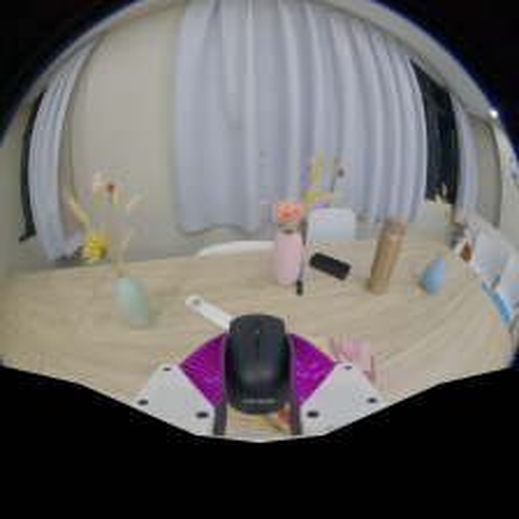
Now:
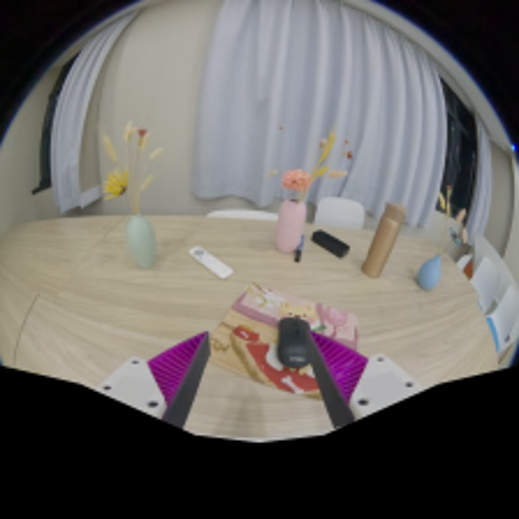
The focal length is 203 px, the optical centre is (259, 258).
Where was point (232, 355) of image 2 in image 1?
hidden
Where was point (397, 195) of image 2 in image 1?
[386, 195]
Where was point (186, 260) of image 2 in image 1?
[184, 313]
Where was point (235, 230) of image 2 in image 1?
[229, 268]
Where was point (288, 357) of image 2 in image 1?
hidden
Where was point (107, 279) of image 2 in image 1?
[108, 342]
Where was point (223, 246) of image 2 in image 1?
[220, 290]
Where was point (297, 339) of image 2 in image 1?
hidden
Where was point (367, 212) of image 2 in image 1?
[357, 217]
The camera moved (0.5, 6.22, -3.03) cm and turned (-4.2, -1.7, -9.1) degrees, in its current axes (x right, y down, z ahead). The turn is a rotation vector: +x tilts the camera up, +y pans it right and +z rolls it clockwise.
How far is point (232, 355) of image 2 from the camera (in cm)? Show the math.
Same point in image 1: hidden, so can't triangulate
Estimated depth ≈ 29.9 cm
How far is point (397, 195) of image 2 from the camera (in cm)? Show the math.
Same point in image 1: (386, 195)
Lens distortion: too large to triangulate
Estimated depth ≈ 109.1 cm
